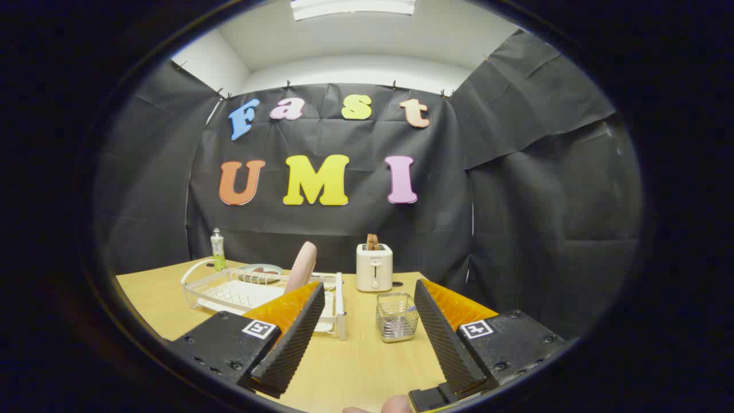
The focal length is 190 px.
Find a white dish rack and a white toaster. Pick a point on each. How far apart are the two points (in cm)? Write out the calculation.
White dish rack: at (229, 289), depth ≈ 38.7 cm
White toaster: at (374, 267), depth ≈ 55.6 cm
Offset in the image plane ≈ 45.4 cm
Depth offset = 55.6 - 38.7 = 16.9 cm
Distance = sqrt(offset in the image plane^2 + depth offset^2) = sqrt(45.4^2 + 16.9^2) = 48.4 cm
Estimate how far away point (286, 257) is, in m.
0.855
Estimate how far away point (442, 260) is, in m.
0.940
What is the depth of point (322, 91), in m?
0.952
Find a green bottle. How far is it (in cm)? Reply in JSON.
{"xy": [218, 249], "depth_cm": 57.0}
